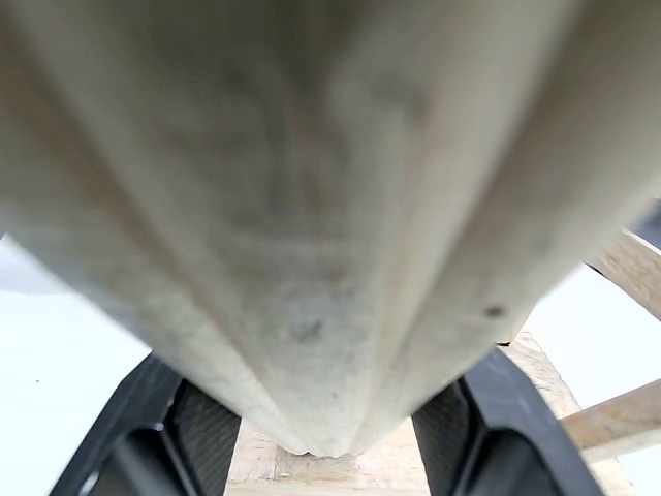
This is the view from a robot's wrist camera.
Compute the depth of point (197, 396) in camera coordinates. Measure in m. 0.063 meters
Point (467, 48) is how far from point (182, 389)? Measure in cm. 6.7 centimeters
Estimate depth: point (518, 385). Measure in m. 0.060 meters
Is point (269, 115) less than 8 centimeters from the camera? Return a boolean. True
